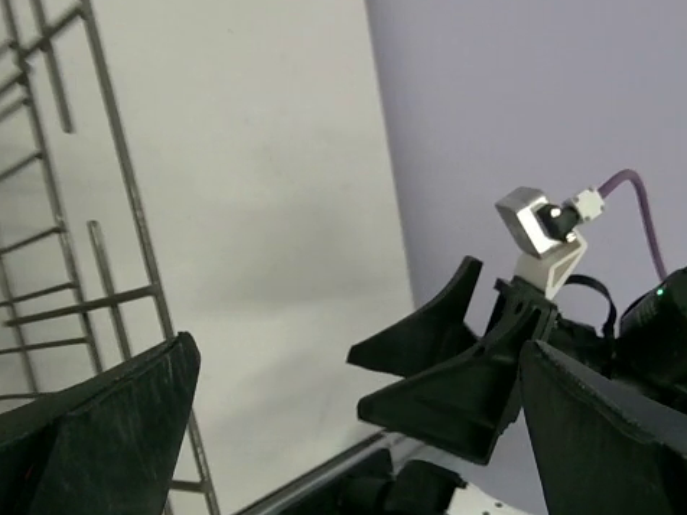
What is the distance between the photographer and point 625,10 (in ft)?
2.33

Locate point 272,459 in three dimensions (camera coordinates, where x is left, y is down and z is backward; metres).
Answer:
(0.076, 0.217, -0.601)

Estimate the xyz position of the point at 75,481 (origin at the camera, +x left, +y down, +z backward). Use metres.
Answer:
(0.044, 0.036, -0.093)

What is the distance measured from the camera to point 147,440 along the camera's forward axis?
120 mm

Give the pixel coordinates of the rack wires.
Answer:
[113, 183]

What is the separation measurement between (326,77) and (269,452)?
49.0cm

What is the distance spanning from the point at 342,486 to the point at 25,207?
17.51 inches

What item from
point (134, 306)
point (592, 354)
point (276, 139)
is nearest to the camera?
point (592, 354)

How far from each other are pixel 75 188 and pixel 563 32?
2.093 ft

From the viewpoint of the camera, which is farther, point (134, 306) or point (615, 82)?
point (615, 82)

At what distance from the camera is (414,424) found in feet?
1.07

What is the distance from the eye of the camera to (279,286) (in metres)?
0.65

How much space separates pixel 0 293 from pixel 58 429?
0.39 meters

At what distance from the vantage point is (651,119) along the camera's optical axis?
0.70 metres

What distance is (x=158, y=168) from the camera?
21.39 inches

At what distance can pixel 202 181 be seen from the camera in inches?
22.98

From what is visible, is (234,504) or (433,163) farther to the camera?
(433,163)

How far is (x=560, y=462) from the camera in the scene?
11.2 cm
